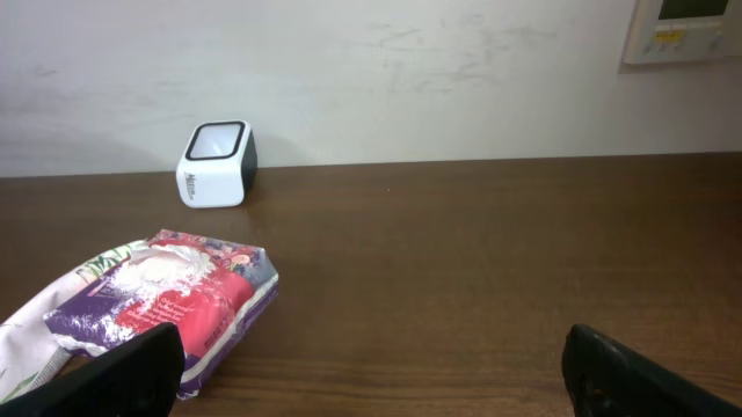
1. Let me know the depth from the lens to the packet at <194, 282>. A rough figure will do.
Approx. 11 in
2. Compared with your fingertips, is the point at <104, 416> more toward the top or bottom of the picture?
Bottom
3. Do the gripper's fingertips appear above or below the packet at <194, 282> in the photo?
Below
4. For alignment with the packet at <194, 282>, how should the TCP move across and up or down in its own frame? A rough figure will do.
Left by 5 in, down by 4 in
